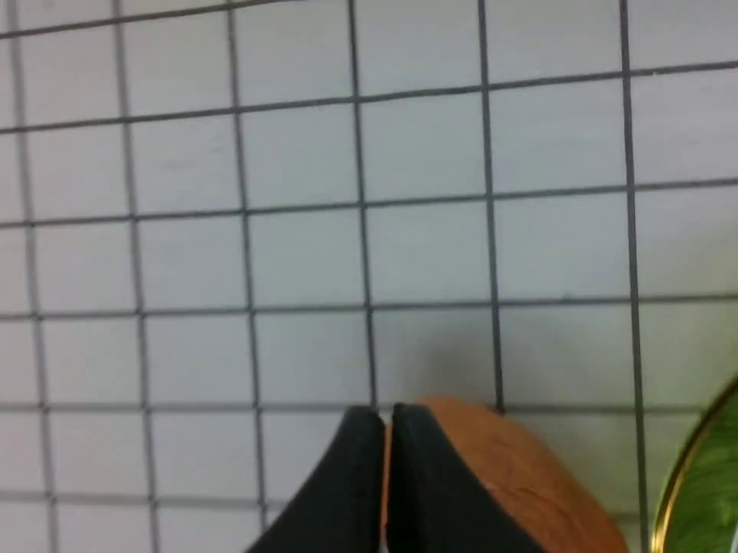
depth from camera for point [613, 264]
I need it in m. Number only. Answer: 0.242
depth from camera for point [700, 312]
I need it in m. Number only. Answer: 0.236
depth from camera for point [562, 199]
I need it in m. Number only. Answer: 0.244
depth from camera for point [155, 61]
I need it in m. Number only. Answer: 0.275
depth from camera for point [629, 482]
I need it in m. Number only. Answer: 0.243
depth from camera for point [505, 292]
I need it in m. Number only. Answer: 0.250
